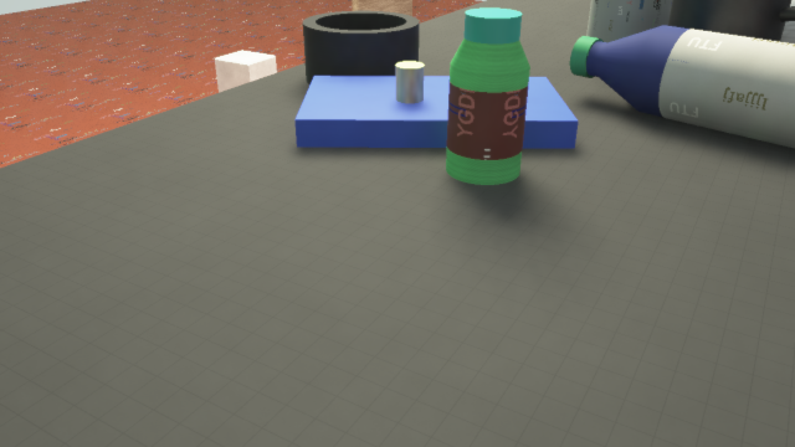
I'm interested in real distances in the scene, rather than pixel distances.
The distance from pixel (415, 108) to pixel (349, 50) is 0.108m.
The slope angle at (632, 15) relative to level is 90 degrees.
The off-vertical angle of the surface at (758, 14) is 0 degrees.
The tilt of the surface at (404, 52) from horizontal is 90 degrees.
